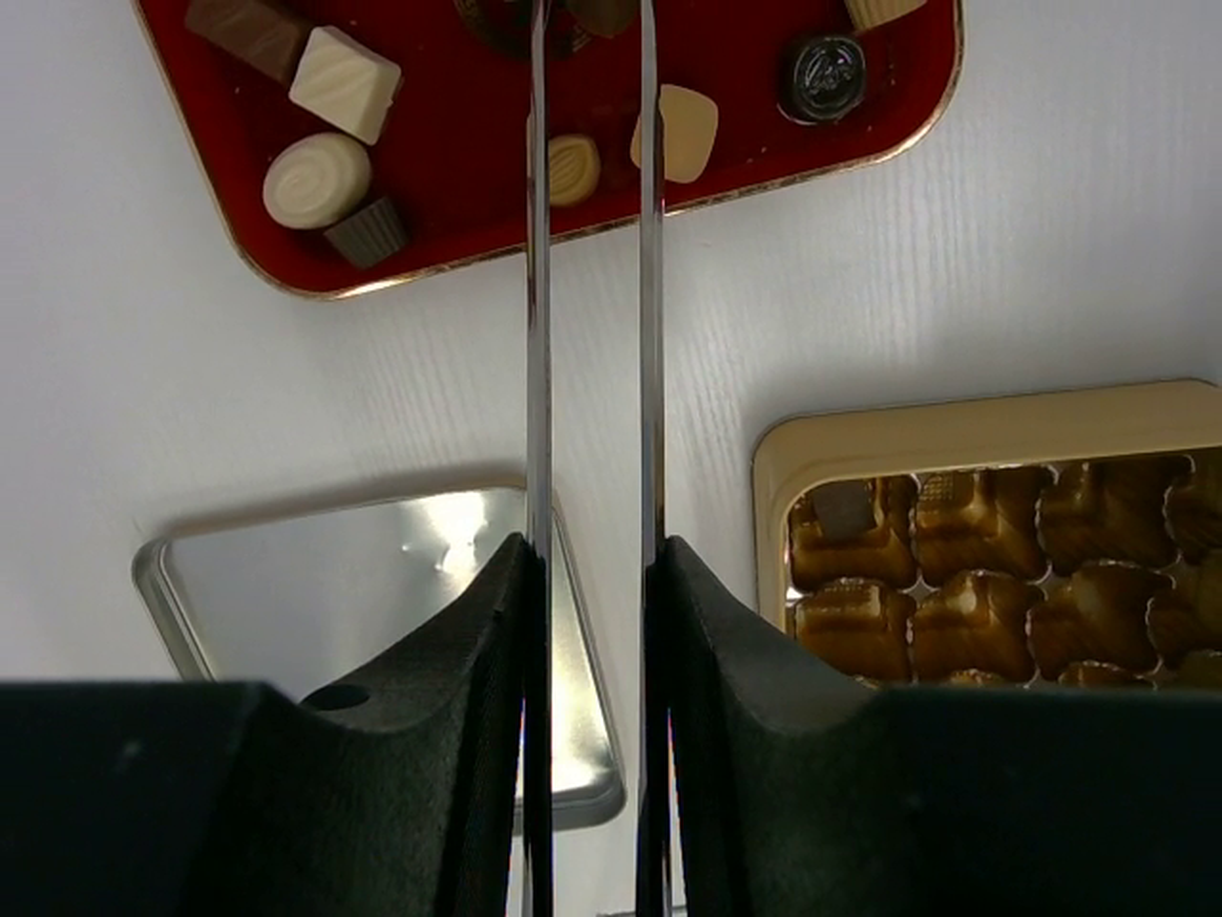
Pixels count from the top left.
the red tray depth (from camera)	25.3 cm
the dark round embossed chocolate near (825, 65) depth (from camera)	22.6 cm
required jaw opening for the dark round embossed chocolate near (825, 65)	2.5 cm
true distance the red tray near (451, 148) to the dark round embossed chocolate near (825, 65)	12.3 cm
